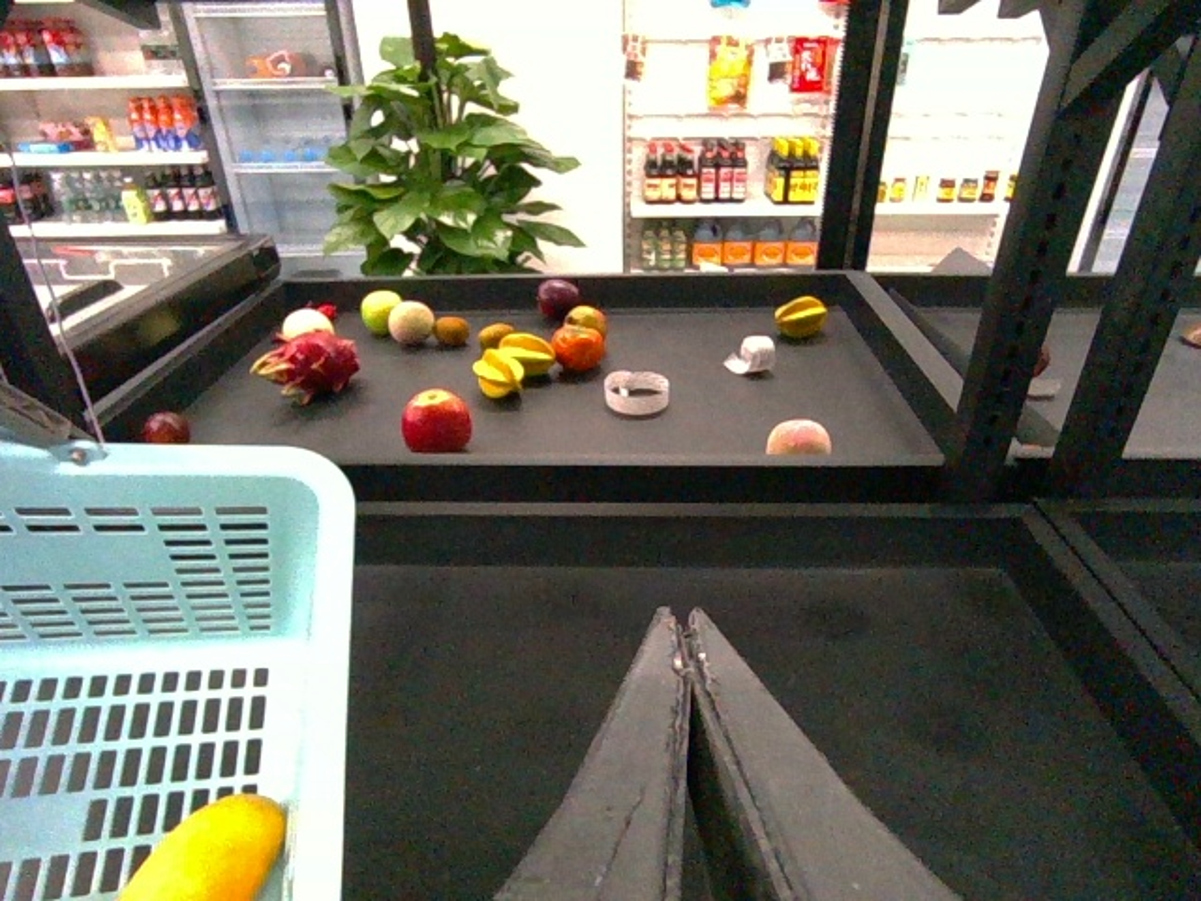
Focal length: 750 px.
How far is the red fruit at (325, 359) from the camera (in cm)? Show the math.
Physical size ≈ 12.6 cm
Edge pixels: (280, 382), (354, 345)
Size in the image = √((354 − 280)² + (382 − 345)²) = 83 px
Distance from the camera = focal length × physical size / size in the image = 750 × 12.6 / 83 = 113.9 cm
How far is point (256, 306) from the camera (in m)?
1.355
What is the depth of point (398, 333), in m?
1.330
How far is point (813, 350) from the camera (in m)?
1.279
